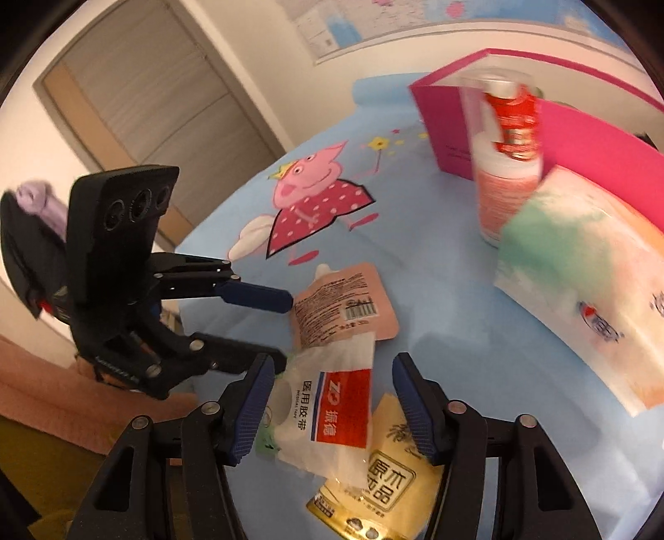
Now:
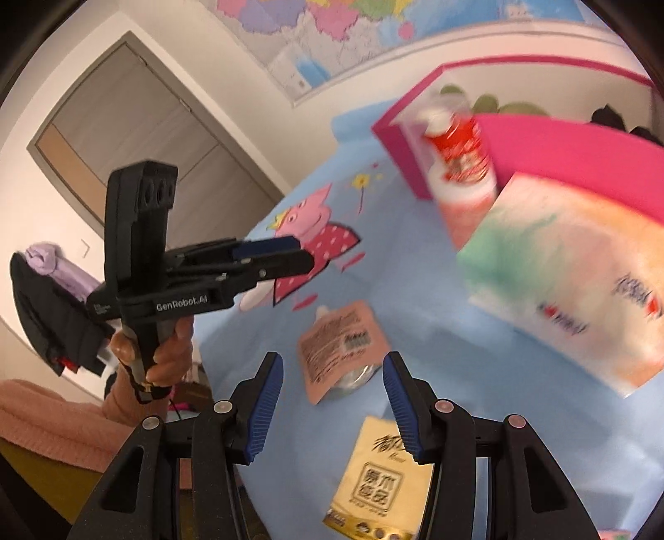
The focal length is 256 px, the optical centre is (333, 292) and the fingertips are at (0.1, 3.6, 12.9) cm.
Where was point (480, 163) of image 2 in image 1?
[532, 143]
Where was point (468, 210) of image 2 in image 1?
[511, 187]
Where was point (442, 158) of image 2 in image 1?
[498, 125]
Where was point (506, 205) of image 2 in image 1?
[553, 192]
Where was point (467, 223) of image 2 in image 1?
[508, 200]
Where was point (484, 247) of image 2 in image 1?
[529, 229]
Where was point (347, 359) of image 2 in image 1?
[348, 329]
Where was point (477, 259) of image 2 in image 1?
[519, 240]
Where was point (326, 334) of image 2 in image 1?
[326, 297]
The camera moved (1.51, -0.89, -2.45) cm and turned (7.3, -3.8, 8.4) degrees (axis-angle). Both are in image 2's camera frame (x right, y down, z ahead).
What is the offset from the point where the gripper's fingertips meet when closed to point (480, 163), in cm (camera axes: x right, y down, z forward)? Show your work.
Match in image 1: (532, 143)
Lens distortion: too large to triangulate
Estimated depth ~ 11.0 cm
Right of the camera ~ 8.0 cm
Down from the camera ~ -7.0 cm
Offset = (right, down, depth) - fingertips = (8.0, -7.0, 11.0) - (0.1, 3.6, 12.9) = (7.9, -10.6, -1.9) cm
Between the fingers? no
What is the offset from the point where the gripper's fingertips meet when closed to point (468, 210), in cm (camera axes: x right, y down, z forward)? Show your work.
Match in image 1: (511, 187)
Lens distortion: too large to triangulate
Estimated depth ~ 13.2 cm
Right of the camera ~ 8.0 cm
Down from the camera ~ -4.9 cm
Offset = (right, down, depth) - fingertips = (8.0, -4.9, 13.2) - (0.1, 3.6, 12.9) = (7.9, -8.5, 0.3) cm
Between the fingers? no
